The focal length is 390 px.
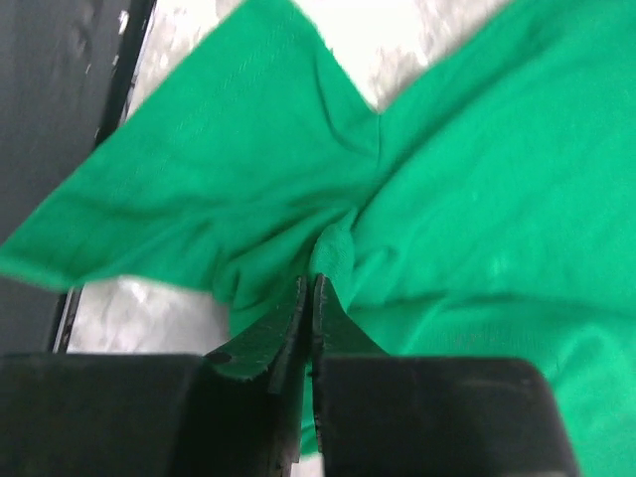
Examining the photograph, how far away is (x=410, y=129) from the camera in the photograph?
18.1 centimetres

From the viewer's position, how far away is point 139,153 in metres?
0.157

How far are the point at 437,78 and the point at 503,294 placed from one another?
0.128 m

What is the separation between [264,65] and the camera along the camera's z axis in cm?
15.8

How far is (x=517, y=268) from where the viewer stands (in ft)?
0.729

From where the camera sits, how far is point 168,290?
18.5 centimetres

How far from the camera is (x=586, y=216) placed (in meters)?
0.223

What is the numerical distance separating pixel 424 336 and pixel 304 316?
0.134 metres

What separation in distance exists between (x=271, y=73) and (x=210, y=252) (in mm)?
83

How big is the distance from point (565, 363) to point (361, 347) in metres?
0.203

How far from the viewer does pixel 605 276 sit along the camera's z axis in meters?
0.243

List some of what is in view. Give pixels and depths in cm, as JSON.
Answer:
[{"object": "green t-shirt", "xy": [477, 199], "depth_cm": 20.2}]

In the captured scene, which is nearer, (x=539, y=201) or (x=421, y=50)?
(x=421, y=50)

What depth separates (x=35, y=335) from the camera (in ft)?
0.578

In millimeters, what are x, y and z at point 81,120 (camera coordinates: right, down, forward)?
(-94, -45, 150)

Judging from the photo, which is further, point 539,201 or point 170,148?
point 539,201

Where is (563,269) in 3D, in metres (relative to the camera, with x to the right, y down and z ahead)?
(0.143, 0.020, 0.232)

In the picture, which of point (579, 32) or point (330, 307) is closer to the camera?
point (330, 307)
